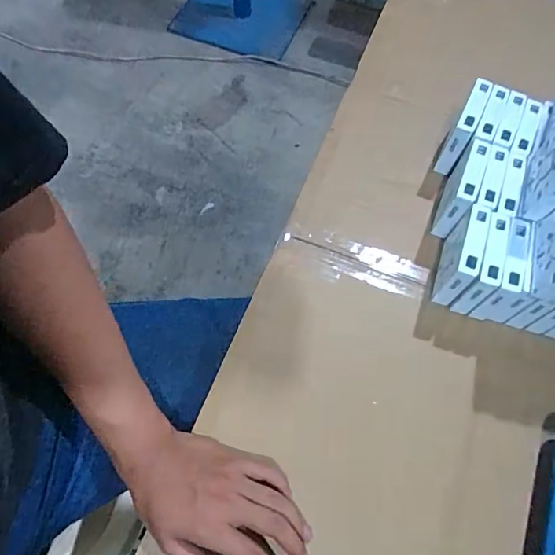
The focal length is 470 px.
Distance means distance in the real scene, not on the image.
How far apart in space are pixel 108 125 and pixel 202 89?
13.78 inches

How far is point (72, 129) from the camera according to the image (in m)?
1.583

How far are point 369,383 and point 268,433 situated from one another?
120 millimetres

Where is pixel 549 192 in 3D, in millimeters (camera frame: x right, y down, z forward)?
(267, -84, 464)

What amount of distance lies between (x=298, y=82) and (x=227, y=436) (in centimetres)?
149.5

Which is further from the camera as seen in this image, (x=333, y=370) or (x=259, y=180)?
(x=259, y=180)

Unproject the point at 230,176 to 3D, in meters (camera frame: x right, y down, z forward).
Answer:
(-0.150, -0.325, 1.516)

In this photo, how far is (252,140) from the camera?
1.601m

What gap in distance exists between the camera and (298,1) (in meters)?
1.924

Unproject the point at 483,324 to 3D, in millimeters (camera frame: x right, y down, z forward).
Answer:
(238, 54, 544)

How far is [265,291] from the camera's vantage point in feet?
1.762

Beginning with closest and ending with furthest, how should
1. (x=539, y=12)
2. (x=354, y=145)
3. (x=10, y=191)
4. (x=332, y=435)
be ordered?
1. (x=10, y=191)
2. (x=332, y=435)
3. (x=354, y=145)
4. (x=539, y=12)

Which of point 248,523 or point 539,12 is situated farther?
point 539,12

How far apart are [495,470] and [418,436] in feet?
0.258

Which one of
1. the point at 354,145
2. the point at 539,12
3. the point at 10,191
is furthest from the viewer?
the point at 539,12

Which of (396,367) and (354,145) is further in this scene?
(354,145)

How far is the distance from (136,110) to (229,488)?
1.505 metres

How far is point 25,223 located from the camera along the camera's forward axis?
1.120ft

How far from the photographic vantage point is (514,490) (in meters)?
0.461

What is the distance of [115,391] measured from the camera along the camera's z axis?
16.23 inches

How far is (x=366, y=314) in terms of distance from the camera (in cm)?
53.2

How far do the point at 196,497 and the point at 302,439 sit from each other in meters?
0.125

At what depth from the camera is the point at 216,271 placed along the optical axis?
1.394m
